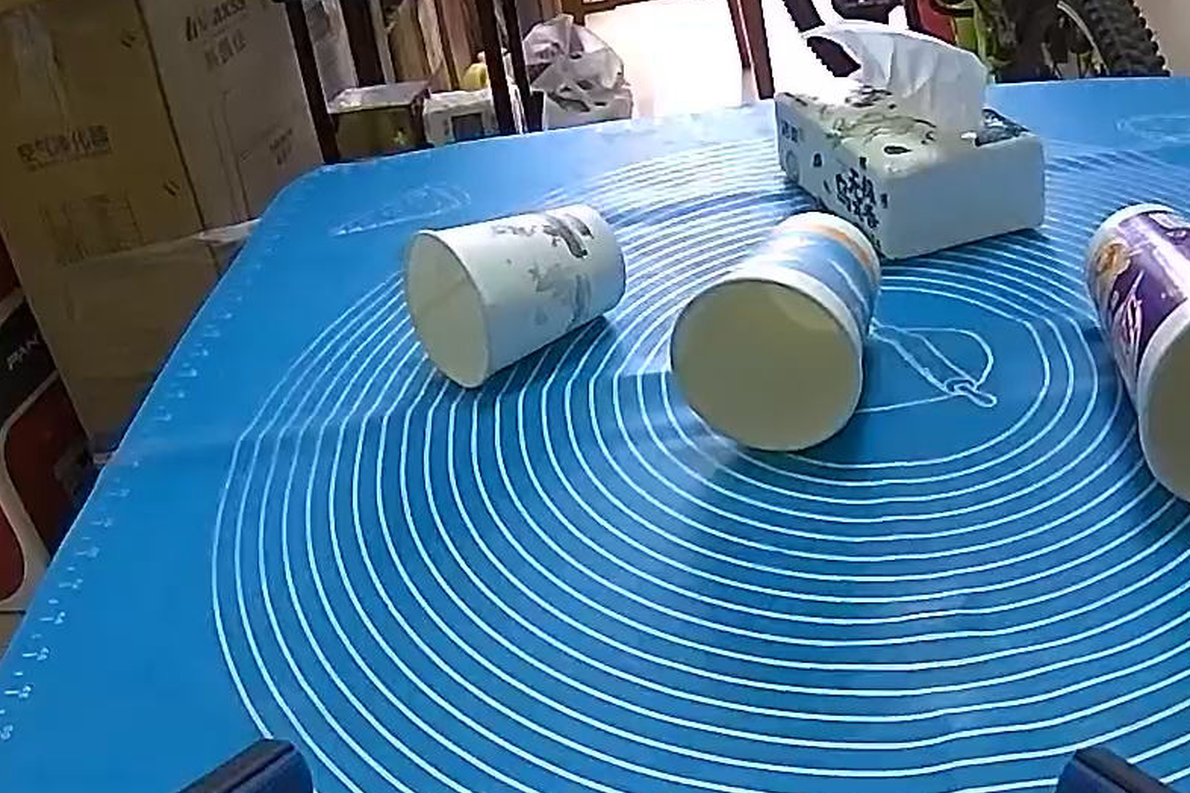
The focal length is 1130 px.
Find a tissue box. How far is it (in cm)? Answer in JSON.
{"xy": [910, 164], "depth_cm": 48.9}
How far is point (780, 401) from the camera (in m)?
0.394
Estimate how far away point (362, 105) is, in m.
0.951
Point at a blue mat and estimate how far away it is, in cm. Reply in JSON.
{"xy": [842, 709], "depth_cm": 31.0}
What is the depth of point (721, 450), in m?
0.416
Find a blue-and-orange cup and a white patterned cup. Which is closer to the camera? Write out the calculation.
Blue-and-orange cup: pixel (777, 348), depth ≈ 38.4 cm
White patterned cup: pixel (517, 292), depth ≈ 44.4 cm
Depths: 38.4 < 44.4
Closer: blue-and-orange cup
